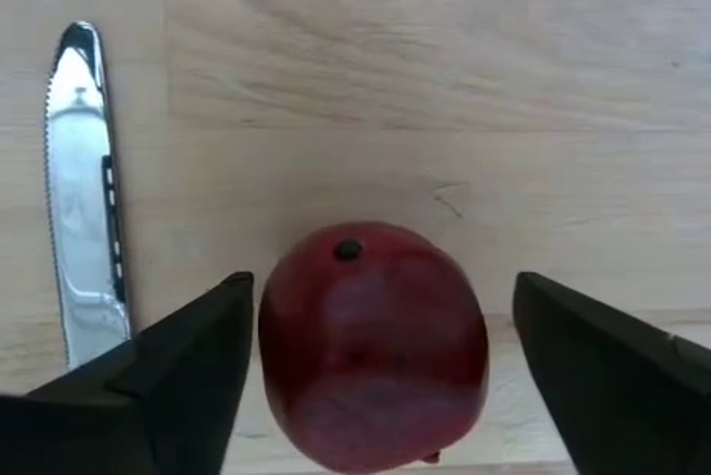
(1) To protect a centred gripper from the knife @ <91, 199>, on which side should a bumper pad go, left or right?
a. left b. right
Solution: a
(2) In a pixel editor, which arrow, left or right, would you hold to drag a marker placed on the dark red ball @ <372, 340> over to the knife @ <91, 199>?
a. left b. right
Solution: a
